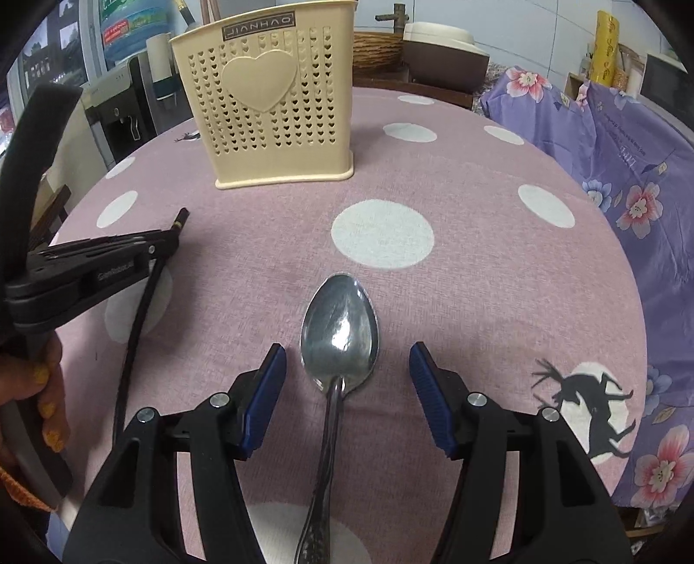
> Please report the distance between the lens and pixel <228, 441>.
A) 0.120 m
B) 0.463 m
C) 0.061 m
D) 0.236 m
C
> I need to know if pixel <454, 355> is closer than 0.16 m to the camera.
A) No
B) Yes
B
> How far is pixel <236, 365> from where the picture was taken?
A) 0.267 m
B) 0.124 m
B
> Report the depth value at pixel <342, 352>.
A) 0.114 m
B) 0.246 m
A
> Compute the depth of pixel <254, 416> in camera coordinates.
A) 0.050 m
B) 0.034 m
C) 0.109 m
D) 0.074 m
D
